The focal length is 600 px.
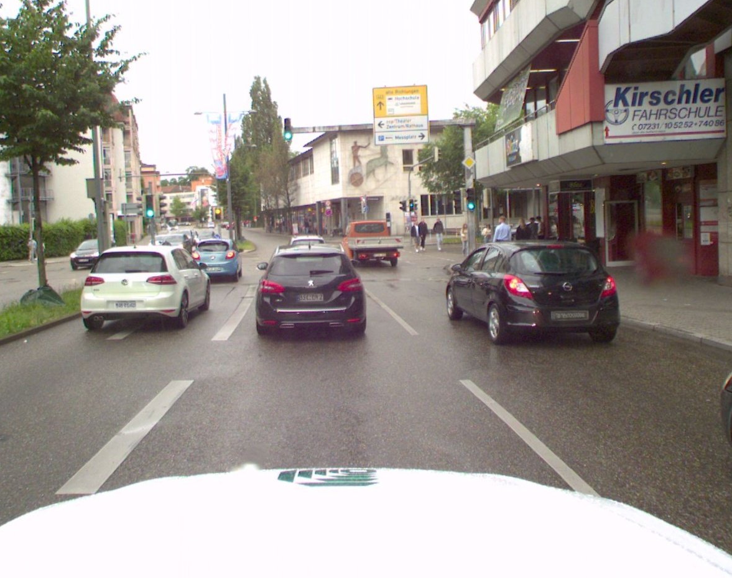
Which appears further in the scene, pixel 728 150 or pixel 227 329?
pixel 728 150

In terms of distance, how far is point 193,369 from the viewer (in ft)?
23.4

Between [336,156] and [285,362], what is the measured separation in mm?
49786

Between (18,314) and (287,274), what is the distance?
611 cm

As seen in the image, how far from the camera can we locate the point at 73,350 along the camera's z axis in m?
8.28

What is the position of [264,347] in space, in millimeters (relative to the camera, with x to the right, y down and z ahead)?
(-1521, 820, 8724)

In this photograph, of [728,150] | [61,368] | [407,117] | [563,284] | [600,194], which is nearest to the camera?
[61,368]

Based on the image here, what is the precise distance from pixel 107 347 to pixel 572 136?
11.2 meters

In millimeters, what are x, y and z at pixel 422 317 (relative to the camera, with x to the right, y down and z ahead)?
(983, 505, 11355)

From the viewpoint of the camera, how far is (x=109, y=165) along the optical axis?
72.9 meters

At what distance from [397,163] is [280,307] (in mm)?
48442

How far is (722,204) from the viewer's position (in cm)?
1391

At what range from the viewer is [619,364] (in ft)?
24.6

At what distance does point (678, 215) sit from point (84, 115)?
1538 centimetres

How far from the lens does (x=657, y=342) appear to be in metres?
8.74

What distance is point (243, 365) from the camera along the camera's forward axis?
24.6 feet

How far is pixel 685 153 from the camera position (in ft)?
45.0

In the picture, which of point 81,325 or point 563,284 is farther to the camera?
point 81,325

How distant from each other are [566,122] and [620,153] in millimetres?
1609

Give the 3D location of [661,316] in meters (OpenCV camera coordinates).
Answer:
(4.84, 0.42, 10.53)

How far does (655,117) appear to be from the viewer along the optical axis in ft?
43.6

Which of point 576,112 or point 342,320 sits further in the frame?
point 576,112

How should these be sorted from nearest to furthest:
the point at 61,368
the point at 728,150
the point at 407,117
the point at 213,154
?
the point at 61,368 < the point at 728,150 < the point at 407,117 < the point at 213,154
